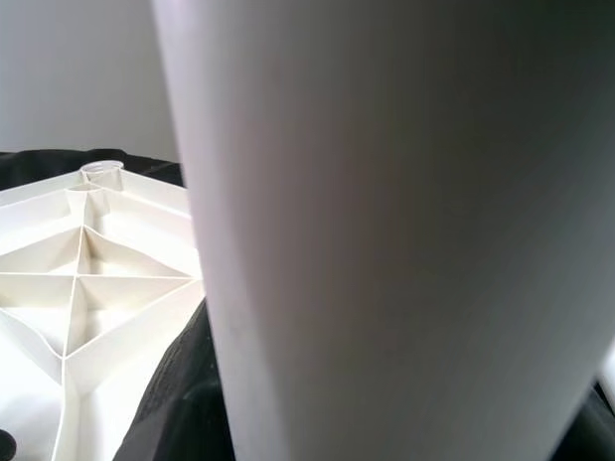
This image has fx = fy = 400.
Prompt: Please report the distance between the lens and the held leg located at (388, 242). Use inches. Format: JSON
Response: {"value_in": 1.9}

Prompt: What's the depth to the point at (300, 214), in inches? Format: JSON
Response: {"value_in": 2.0}

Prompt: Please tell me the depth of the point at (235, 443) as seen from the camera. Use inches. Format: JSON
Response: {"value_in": 2.6}

